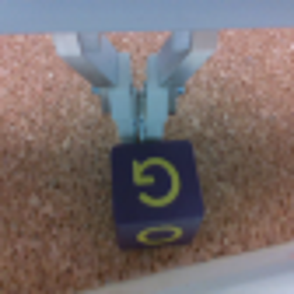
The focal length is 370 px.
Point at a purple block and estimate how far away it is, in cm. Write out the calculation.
Location: (155, 190)
Edges: (113, 194), (197, 194)
Span in the image = 197 - 113 = 84 px
Real span: about 3.3 cm
Depth = focal length * real span / span in the image = 370 * 3.3 / 84 = 14.5 cm
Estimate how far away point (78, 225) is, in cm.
17.5
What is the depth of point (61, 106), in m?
0.210
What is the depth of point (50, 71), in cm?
22.2
